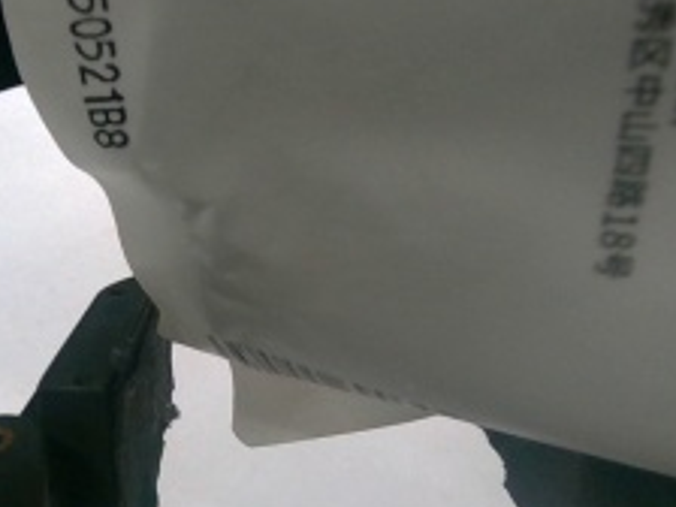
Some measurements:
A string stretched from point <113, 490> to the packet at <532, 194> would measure 0.054 m.
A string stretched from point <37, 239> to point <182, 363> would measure 0.112 m.
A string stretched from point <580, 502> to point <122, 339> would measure 0.058 m.
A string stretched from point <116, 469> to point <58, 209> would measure 0.289 m.
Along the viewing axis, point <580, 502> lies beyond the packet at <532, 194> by 0.021 m.
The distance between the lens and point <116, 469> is 0.071 m.
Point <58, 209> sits 0.329 m from the camera.
